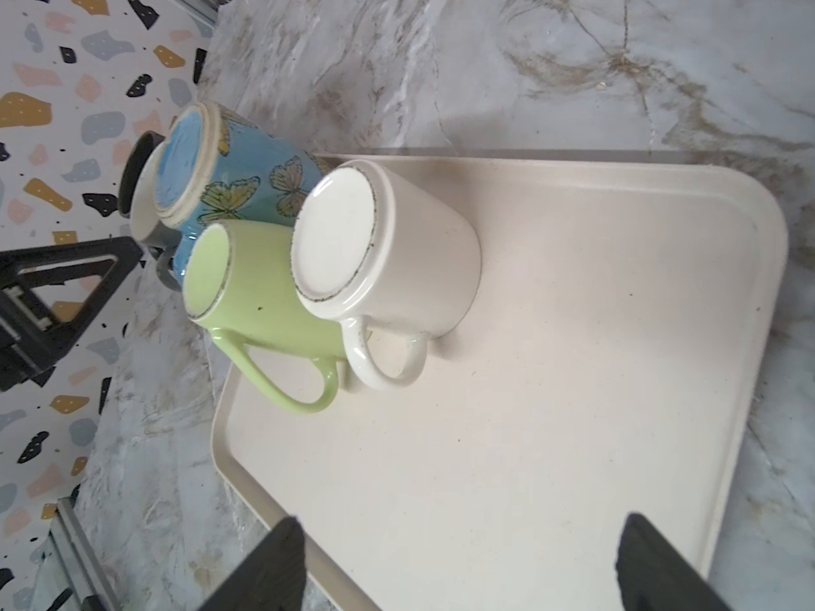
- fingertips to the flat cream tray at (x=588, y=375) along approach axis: 0.11 metres
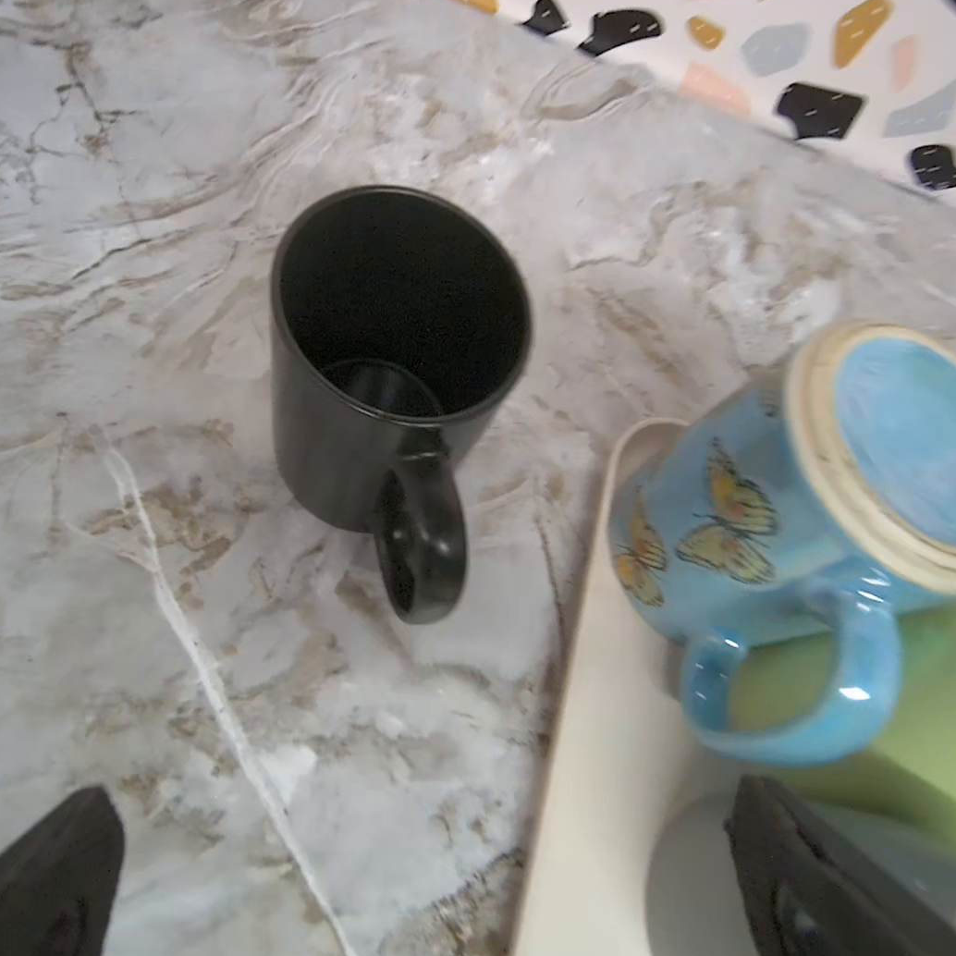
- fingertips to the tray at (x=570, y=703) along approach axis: 0.12 metres
